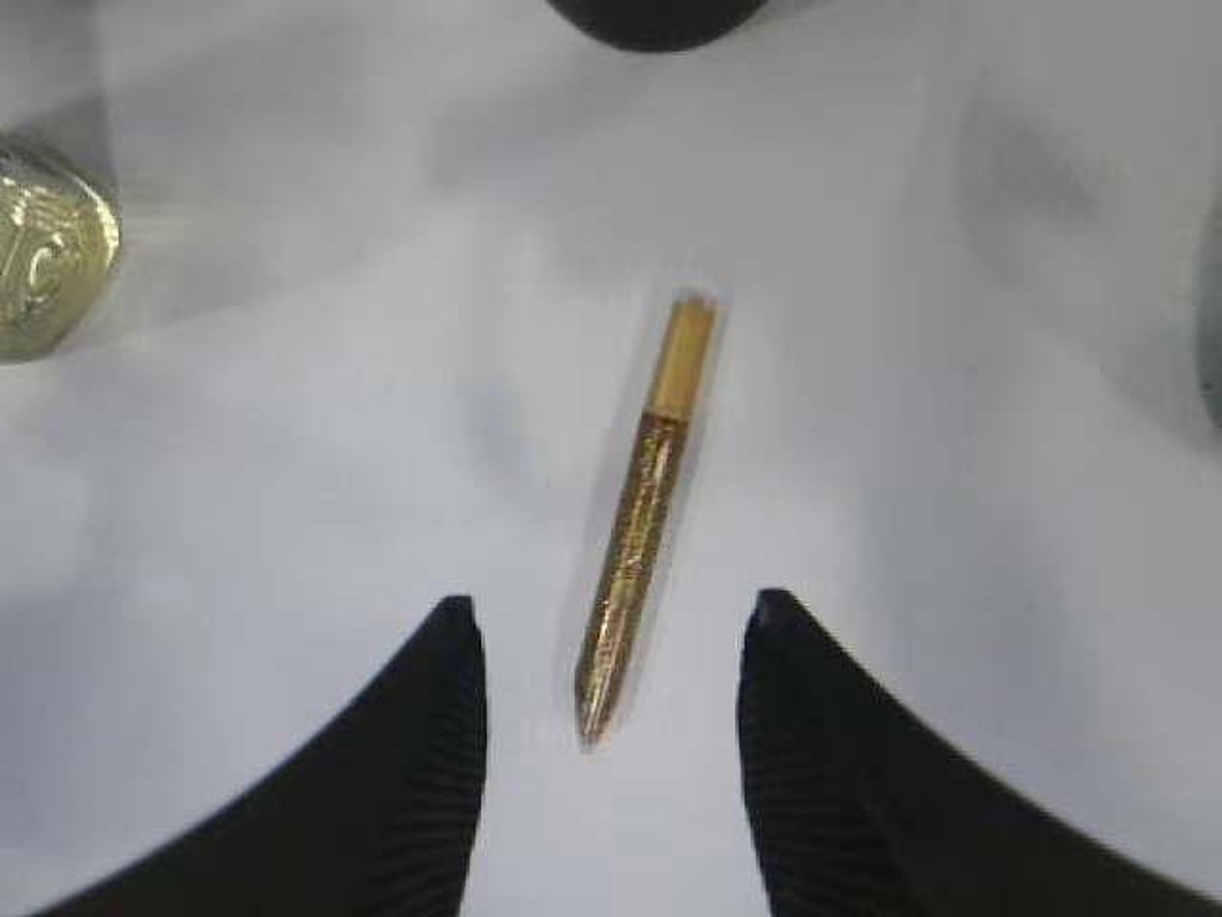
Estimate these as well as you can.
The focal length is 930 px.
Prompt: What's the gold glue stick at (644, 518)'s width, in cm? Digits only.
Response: 1.4

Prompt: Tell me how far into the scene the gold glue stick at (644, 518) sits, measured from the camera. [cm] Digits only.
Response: 26.2

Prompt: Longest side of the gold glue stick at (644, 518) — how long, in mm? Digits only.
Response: 129

